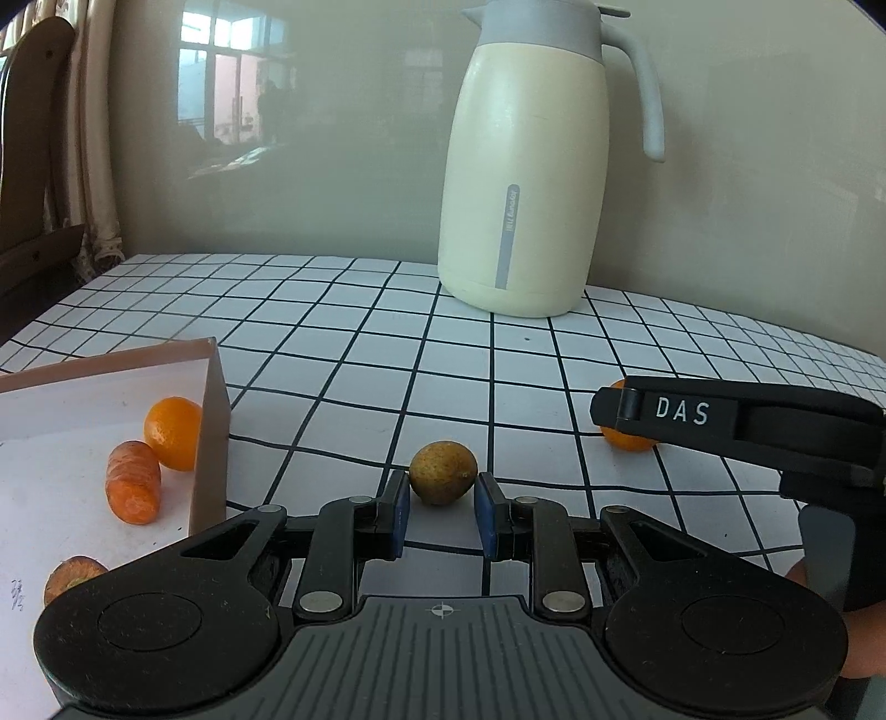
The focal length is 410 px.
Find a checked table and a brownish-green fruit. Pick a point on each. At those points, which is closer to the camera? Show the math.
Checked table: pixel (344, 355), depth ≈ 25.8 cm
Brownish-green fruit: pixel (443, 472), depth ≈ 14.4 cm
Compare the depths: 14.4 < 25.8
Closer to the camera: brownish-green fruit
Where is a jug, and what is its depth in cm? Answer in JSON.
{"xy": [526, 166], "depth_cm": 25.5}
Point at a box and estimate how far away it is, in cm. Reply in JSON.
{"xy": [214, 421], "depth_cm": 15.8}
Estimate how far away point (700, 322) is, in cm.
36.0
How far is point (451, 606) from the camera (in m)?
0.060
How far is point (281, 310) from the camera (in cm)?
30.5
